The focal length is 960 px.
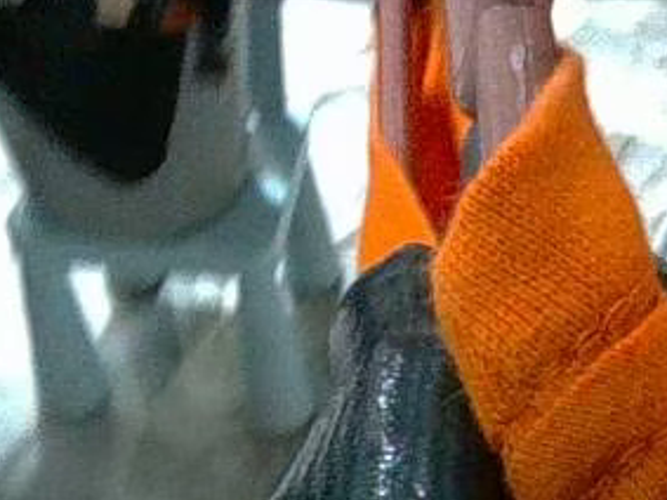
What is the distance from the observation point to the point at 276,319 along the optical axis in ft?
3.548

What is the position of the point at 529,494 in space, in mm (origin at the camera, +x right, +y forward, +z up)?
(12, 59, -15)

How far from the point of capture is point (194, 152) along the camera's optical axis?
0.969 meters

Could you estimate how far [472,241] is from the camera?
6.4 cm

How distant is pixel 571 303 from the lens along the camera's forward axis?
60 millimetres

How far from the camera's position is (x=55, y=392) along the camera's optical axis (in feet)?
3.888

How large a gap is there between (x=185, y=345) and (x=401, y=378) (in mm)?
1231

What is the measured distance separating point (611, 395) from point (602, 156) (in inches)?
0.68

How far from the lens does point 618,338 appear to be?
5.9cm

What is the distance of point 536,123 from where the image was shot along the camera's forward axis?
2.55 inches

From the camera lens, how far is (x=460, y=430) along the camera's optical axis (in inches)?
2.42

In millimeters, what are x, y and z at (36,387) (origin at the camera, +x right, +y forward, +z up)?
(-352, 1200, -166)

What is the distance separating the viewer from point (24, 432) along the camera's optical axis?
1190 millimetres

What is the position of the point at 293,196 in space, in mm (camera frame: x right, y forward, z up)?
(-43, 1109, 61)
